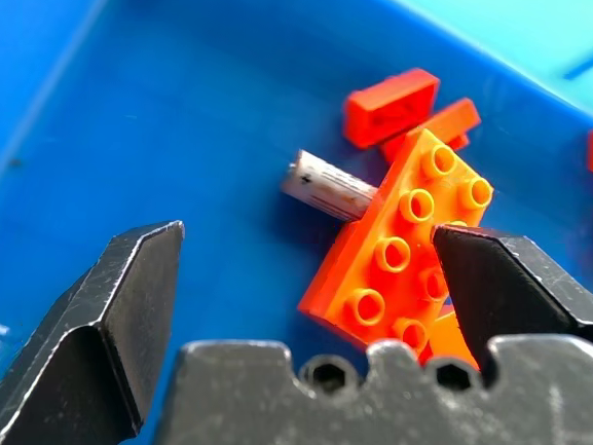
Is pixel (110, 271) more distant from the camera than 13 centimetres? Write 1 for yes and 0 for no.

0

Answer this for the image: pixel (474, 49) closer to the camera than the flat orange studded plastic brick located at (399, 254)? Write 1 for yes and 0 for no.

0

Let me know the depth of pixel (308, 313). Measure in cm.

12.7 centimetres.

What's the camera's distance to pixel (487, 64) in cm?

17.3 centimetres.

